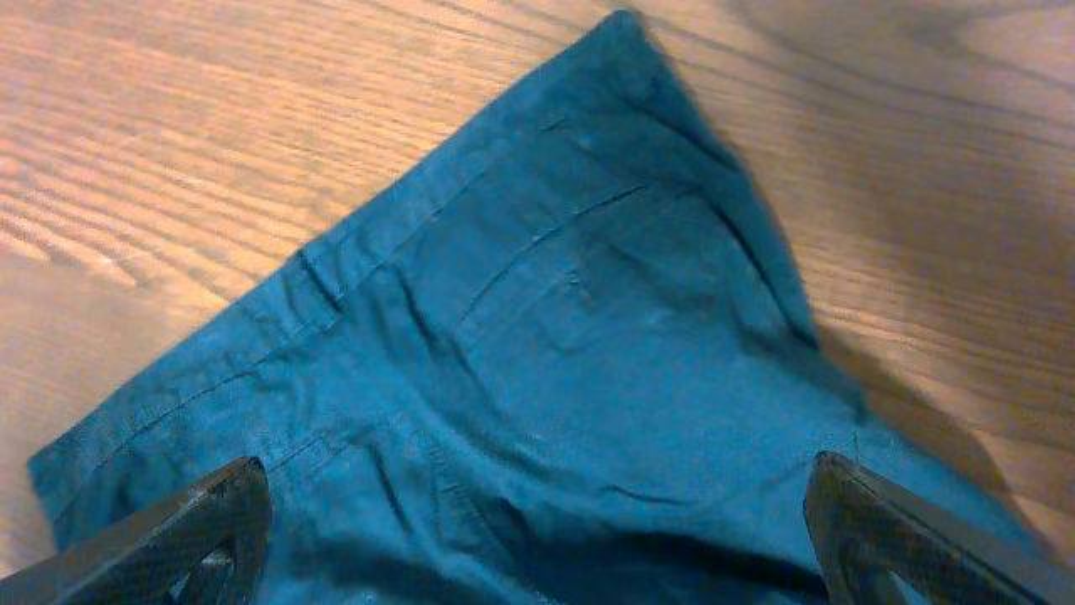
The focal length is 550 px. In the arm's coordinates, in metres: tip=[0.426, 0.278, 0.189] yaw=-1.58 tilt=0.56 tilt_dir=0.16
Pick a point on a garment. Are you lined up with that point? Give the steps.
Garment: at (524, 385)
Spot straight below the gripper: (569, 418)
Offset right in the picture ≈ -0.022 m
Offset up in the picture ≈ 0.016 m
Picture right, in the arm's axes = (cos(yaw), sin(yaw)) = (cos(-1.58), sin(-1.58)) = (-0.009, -1.000)
Picture up, in the arm's axes = (-sin(yaw), cos(yaw)) = (1.000, -0.009)
Move = offset right · picture right + offset up · picture up = -0.022 · (-0.009, -1.000) + 0.016 · (1.000, -0.009) = (0.016, 0.022) m
Target = tip + move = (0.426, 0.278) + (0.016, 0.022) = (0.442, 0.300) m
Distance to move = √(0.016² + 0.022²) = 0.027 m
Lined up (within 0.02 m)? 0.027 ≥ 0.02, so no
